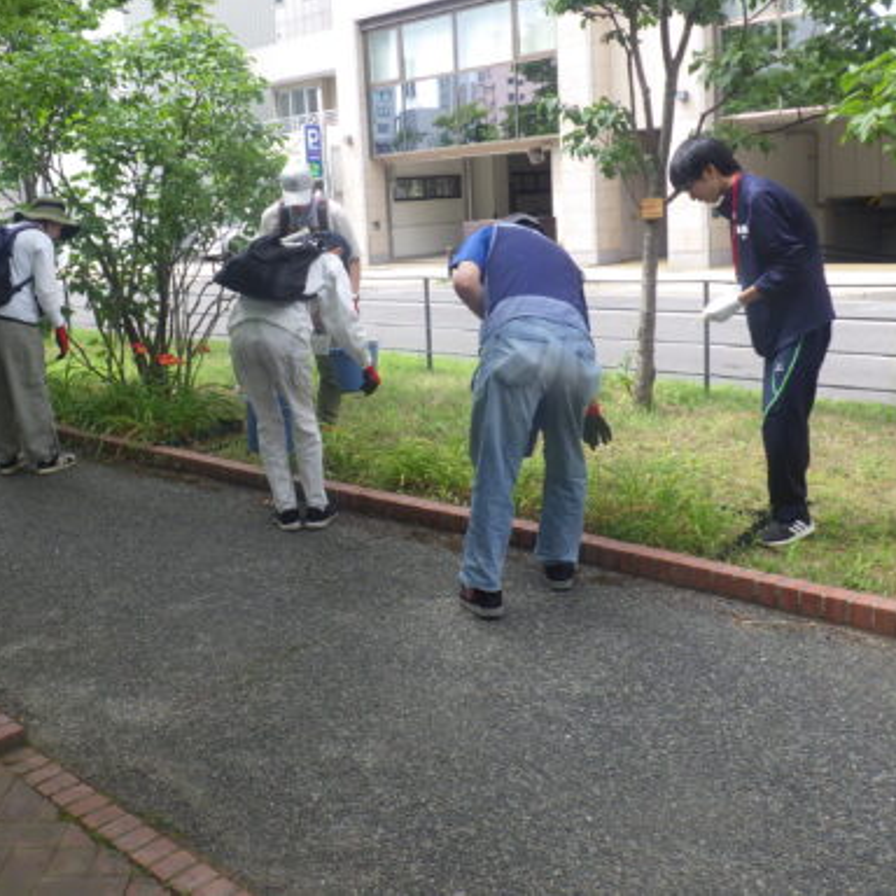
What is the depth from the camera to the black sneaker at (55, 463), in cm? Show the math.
Opposite edges: (36, 473), (75, 455)
True span parallel to the image plane ≈ 25.5 cm
Span in the image = √((75 − 36)² + (473 − 455)²) = 43 px
Focal length ≈ 1070 px
Depth = focal length × true span / span in the image = 1070 × 25.5 / 43 = 634.5 cm
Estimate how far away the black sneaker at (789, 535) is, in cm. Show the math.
Opposite edges: (757, 537), (814, 532)
True span parallel to the image plane ≈ 22.3 cm
Span in the image = √((814 − 757)² + (537 − 532)²) = 57 px
Depth = focal length × true span / span in the image = 1070 × 22.3 / 57 = 418.6 cm
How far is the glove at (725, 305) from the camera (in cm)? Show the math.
Opposite edges: (703, 318), (741, 299)
True span parallel to the image plane ≈ 16.4 cm
Span in the image = √((741 − 703)² + (318 − 299)²) = 42 px
Depth = focal length × true span / span in the image = 1070 × 16.4 / 42 = 417.8 cm
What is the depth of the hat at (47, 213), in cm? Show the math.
Opposite edges: (18, 211), (78, 224)
True span parallel to the image plane ≈ 37.2 cm
Span in the image = √((78 − 18)² + (224 − 211)²) = 61 px
Depth = focal length × true span / span in the image = 1070 × 37.2 / 61 = 652.5 cm
